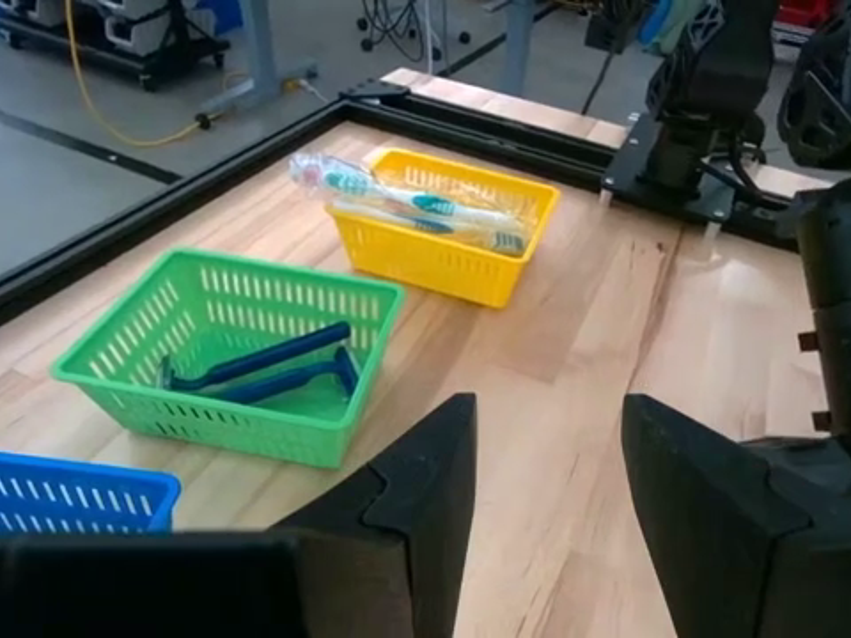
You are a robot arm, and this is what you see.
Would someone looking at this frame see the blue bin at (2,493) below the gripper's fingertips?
yes
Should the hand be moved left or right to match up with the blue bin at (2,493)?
left
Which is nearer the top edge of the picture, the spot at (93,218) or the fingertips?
the spot at (93,218)
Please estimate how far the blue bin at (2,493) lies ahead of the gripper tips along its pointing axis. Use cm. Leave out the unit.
11.2
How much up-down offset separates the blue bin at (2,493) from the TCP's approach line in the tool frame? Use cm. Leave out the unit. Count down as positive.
+10.0
